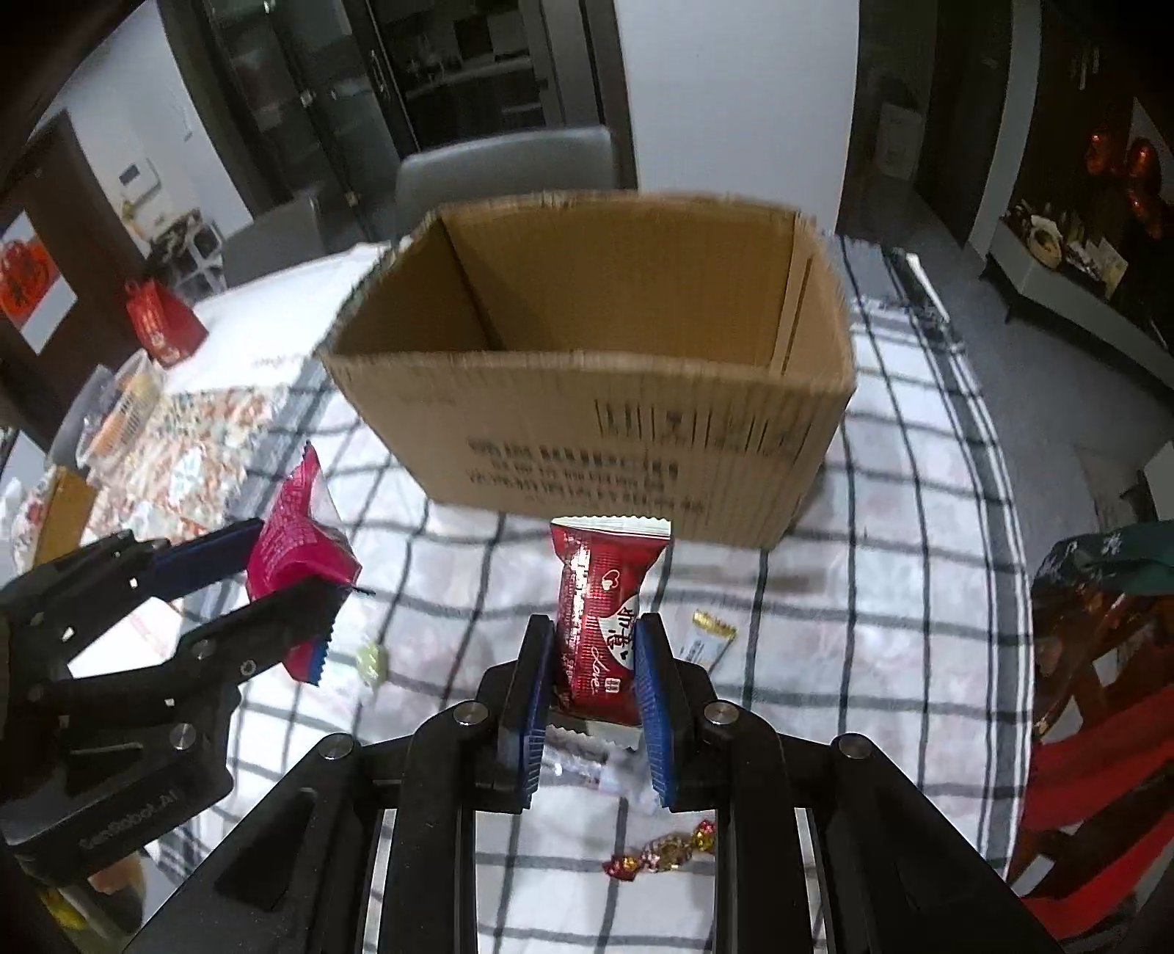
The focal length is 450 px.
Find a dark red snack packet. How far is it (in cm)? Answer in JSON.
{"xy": [602, 610], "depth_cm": 11.6}
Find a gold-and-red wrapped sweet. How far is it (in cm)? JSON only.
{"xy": [661, 856], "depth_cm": 18.0}
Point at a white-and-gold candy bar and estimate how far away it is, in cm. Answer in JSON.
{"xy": [705, 639], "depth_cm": 24.1}
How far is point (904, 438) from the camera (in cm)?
28.9
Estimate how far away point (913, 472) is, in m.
0.275
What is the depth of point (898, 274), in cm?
38.6
